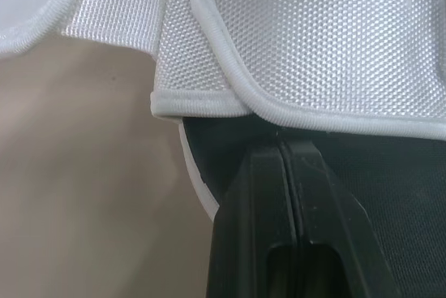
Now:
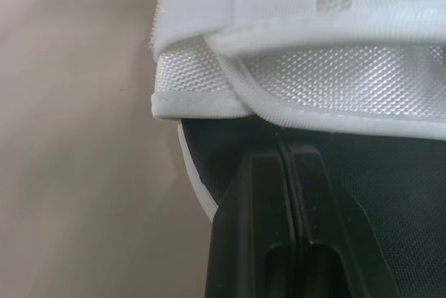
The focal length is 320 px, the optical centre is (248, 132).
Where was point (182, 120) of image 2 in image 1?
[183, 119]
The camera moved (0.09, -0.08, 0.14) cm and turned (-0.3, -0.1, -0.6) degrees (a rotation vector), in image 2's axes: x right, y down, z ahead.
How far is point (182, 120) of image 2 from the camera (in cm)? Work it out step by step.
In image 1: (183, 119)
Lens distortion: small
Without the rotation = (183, 119) rotated by (0.3, 0.1, 0.6) degrees = (184, 117)
Parallax in y = 117 - 120 = -3 px, too small to triangulate
Estimated depth ≈ 9.8 cm
